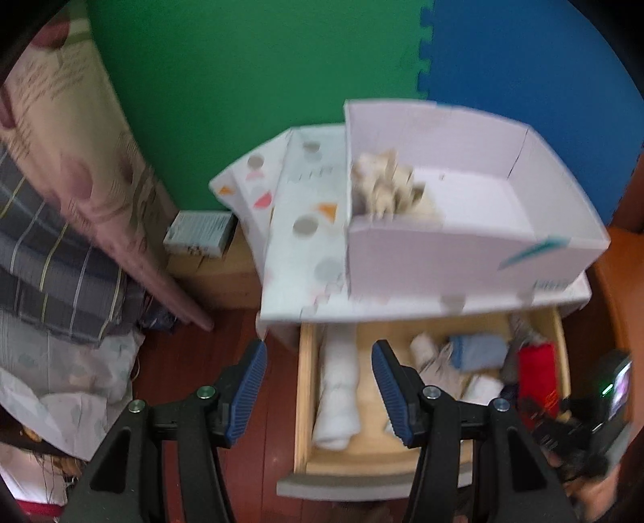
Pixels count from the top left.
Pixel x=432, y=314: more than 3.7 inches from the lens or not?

yes

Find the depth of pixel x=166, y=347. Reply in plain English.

The camera sees pixel x=166, y=347 at a depth of 28.9 inches.

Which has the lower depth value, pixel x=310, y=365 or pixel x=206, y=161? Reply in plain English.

Pixel x=310, y=365 and pixel x=206, y=161 differ in depth, and the closer of them is pixel x=310, y=365.

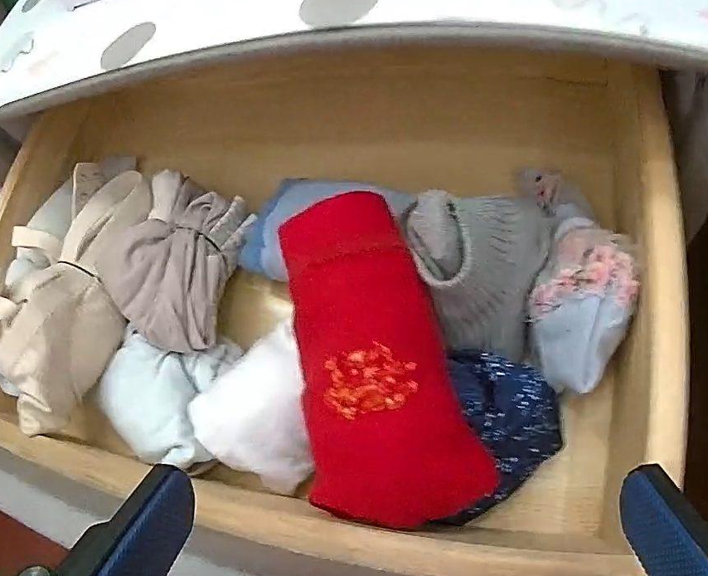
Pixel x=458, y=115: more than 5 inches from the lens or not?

yes

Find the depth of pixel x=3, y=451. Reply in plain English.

The camera sees pixel x=3, y=451 at a depth of 8.9 inches.

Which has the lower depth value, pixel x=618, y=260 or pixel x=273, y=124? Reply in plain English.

Pixel x=618, y=260 and pixel x=273, y=124 differ in depth, and the closer of them is pixel x=618, y=260.

